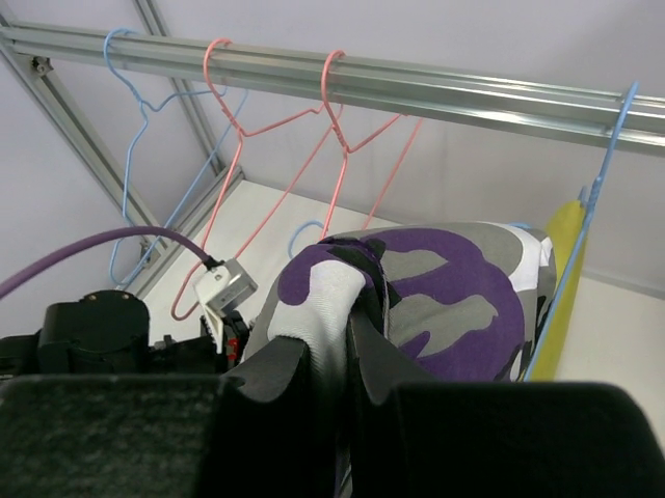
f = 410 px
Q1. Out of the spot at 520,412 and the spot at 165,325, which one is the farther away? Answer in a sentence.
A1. Of the spot at 520,412 and the spot at 165,325, the one sitting further away is the spot at 165,325.

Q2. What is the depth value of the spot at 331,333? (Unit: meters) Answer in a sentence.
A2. From the lens, the spot at 331,333 is about 0.104 m away.

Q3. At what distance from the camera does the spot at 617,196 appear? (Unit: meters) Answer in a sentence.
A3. The spot at 617,196 sits 0.631 m from the camera.

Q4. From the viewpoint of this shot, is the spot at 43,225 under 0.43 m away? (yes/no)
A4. No.

